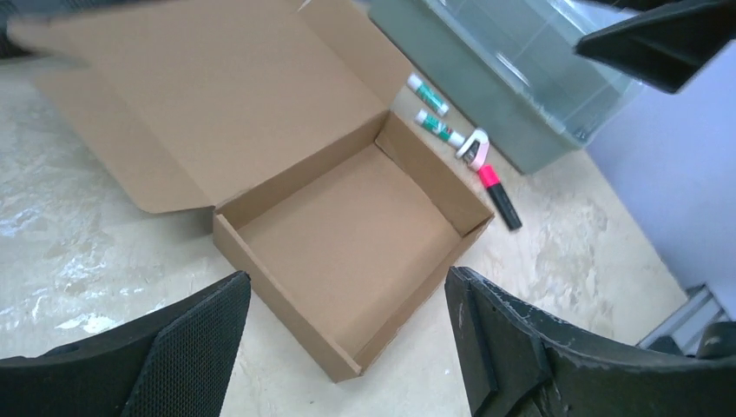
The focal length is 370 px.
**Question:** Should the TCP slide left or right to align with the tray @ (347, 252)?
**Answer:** left

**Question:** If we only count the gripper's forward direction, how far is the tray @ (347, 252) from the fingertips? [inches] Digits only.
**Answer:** 6.5

